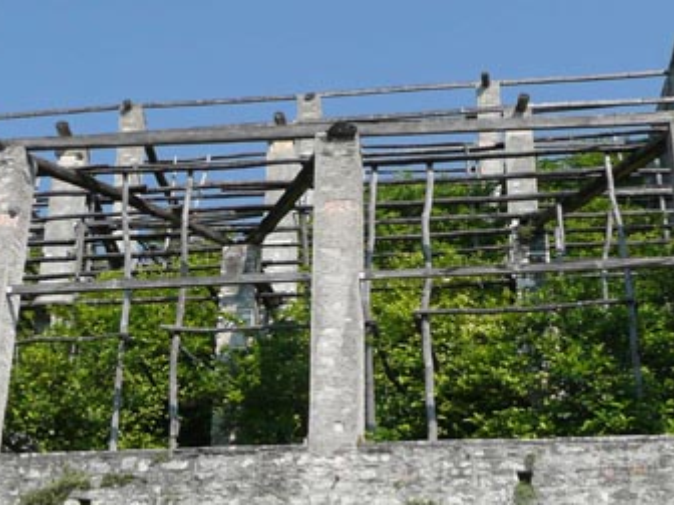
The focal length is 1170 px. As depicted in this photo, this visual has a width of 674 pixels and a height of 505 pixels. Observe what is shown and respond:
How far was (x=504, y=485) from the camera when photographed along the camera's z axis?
11525 mm

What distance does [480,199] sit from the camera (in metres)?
16.4

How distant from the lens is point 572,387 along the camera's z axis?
587 inches

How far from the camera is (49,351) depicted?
16.5m

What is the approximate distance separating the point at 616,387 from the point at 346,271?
12.8ft

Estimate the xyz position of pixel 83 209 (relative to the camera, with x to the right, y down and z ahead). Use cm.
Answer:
(-493, -84, 2277)

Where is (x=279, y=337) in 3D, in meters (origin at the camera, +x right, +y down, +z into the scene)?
(-0.78, 1.17, 15.98)

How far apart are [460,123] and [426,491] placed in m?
4.95

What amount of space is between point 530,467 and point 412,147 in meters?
12.7

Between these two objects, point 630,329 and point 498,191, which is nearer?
point 630,329

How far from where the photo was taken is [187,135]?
14613mm

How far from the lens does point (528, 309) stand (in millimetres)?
14913

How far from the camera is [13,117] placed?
2750 centimetres

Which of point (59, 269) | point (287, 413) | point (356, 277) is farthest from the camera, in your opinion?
point (59, 269)

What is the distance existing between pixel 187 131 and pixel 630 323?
6.10m

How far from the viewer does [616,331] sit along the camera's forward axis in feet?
50.4

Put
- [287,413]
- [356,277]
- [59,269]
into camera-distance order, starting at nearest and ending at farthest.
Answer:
[356,277]
[287,413]
[59,269]

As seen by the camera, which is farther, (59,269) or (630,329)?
(59,269)

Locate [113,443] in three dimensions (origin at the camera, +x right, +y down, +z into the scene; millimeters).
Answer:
(-2815, 2413, 14743)

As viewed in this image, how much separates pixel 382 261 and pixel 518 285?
10.2ft

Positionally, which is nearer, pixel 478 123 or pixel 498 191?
pixel 478 123

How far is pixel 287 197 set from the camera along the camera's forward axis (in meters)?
15.9

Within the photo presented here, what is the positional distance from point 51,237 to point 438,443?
12260 mm
